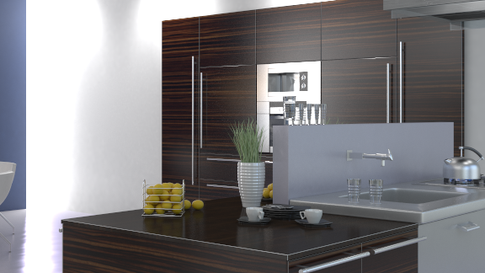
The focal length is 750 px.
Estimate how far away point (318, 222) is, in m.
3.400
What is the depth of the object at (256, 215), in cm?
350.8
